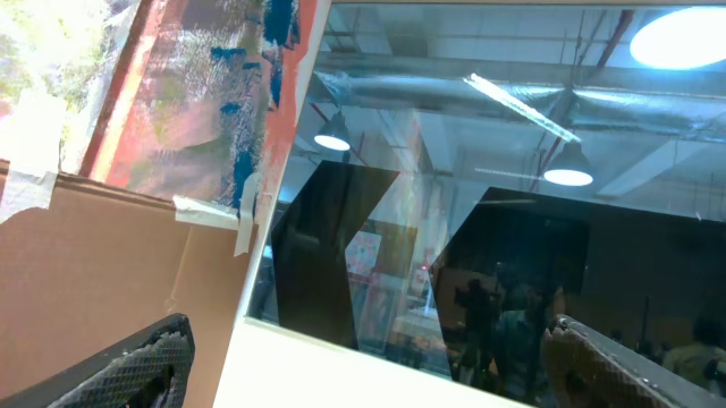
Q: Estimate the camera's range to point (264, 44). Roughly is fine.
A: about 796 mm
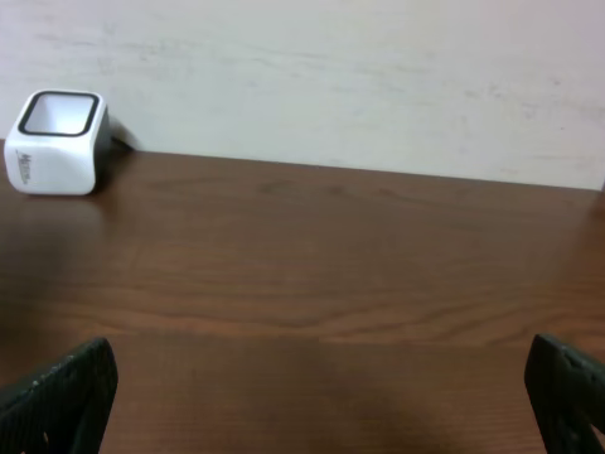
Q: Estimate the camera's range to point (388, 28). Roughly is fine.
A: about 499 mm
